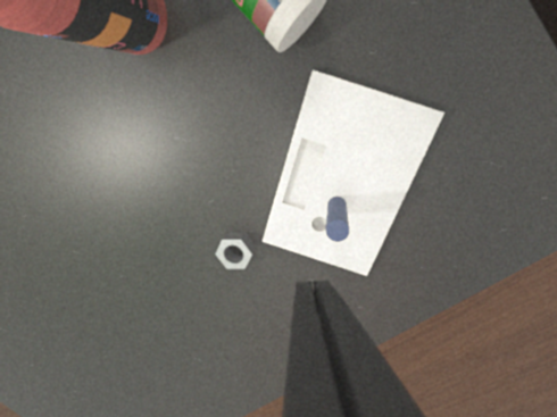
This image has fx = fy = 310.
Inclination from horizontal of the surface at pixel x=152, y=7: 90 degrees
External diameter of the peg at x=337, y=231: 0.021 m
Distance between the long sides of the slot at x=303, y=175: 0.026 m
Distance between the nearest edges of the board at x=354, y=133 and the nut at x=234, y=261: 0.018 m
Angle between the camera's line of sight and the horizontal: 68 degrees
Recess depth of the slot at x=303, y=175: 0.008 m
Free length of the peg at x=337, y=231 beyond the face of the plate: 0.067 m
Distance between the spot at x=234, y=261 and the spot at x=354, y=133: 0.199 m
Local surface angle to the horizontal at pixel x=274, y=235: 0 degrees
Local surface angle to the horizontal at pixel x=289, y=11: 8 degrees
